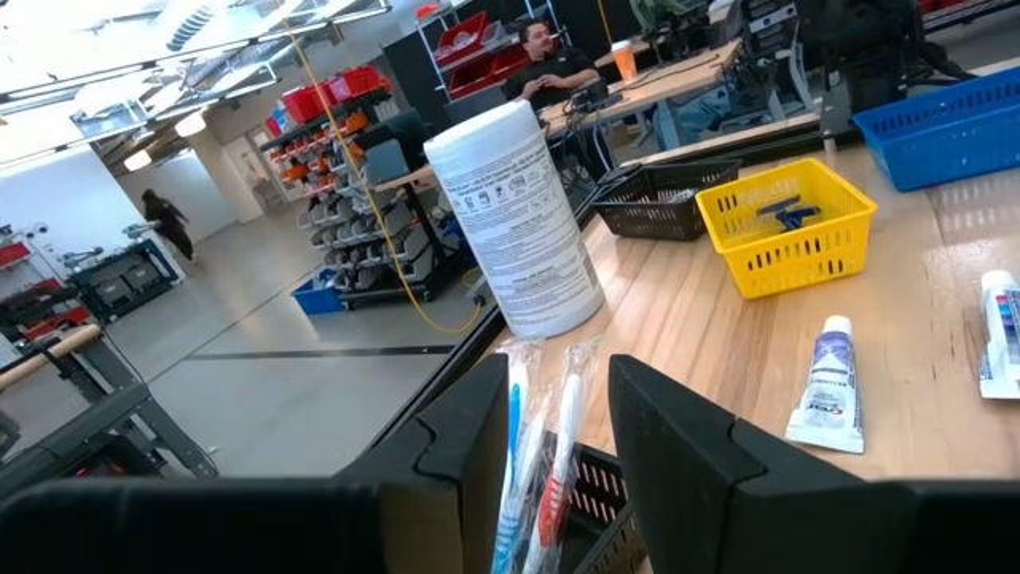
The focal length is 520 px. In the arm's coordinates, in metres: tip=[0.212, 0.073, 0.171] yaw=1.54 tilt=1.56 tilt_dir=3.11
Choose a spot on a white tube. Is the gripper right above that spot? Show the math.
White tube: pixel (823, 424)
Where the gripper would land: below the image
Offset right in the image ≈ 0.113 m
Offset up in the image ≈ 0.147 m
Image right, in the arm's axes = (cos(yaw), sin(yaw)) = (cos(1.54), sin(1.54)) = (0.031, 1.000)
Image up, in the arm's axes = (-sin(yaw), cos(yaw)) = (-1.000, 0.031)
Move = offset right * image right + offset up * image up = 0.113 * (0.031, 1.000) + 0.147 * (-1.000, 0.031) = (-0.143, 0.118) m
Goal = tip + move = (0.212, 0.073) + (-0.143, 0.118) = (0.069, 0.191) m
Length of the move = sqrt((-0.143)^2 + 0.118^2) = 0.185 m
Lined up (within 0.02 m)? 0.185 >= 0.02, so no
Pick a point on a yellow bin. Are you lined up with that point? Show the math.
Yellow bin: pixel (781, 262)
Where the gripper would land: below the image
Offset right in the image ≈ 0.164 m
Offset up in the image ≈ 0.289 m
Image right, in the arm's axes = (cos(yaw), sin(yaw)) = (cos(1.54), sin(1.54)) = (0.031, 1.000)
Image up, in the arm's axes = (-sin(yaw), cos(yaw)) = (-1.000, 0.031)
Move = offset right * image right + offset up * image up = 0.164 * (0.031, 1.000) + 0.289 * (-1.000, 0.031) = (-0.284, 0.173) m
Goal = tip + move = (0.212, 0.073) + (-0.284, 0.173) = (-0.072, 0.246) m
Length of the move = sqrt((-0.284)^2 + 0.173^2) = 0.333 m
Lined up (within 0.02 m)? 0.333 >= 0.02, so no
